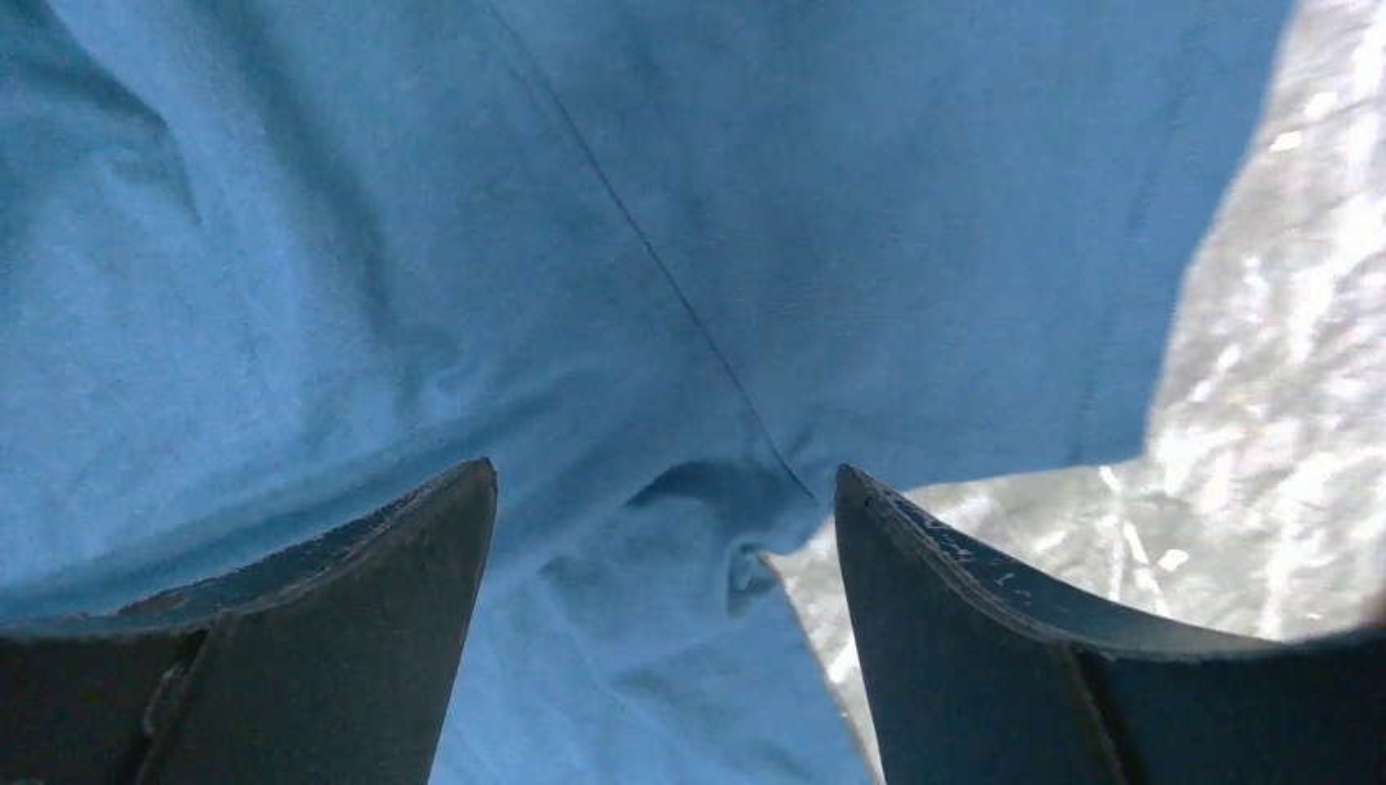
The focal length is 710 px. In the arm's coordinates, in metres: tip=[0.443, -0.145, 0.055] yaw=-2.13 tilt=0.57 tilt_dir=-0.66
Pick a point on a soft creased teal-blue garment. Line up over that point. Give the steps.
Soft creased teal-blue garment: at (409, 246)
Going straight down, the gripper lands at: (658, 419)
Gap right in the image ≈ -0.059 m
Gap up in the image ≈ 0.045 m
Image right, in the arm's axes = (cos(yaw), sin(yaw)) = (cos(-2.13), sin(-2.13)) = (-0.531, -0.848)
Image up, in the arm's axes = (-sin(yaw), cos(yaw)) = (0.848, -0.531)
Move = gap right × image right + gap up × image up = -0.059 × (-0.531, -0.848) + 0.045 × (0.848, -0.531) = (0.069, 0.026) m
Target = tip + move = (0.443, -0.145) + (0.069, 0.026) = (0.512, -0.119) m
Length of the move = √(0.069² + 0.026²) = 0.074 m
Lined up already (within 0.02 m)? 0.074 ≥ 0.02, so no
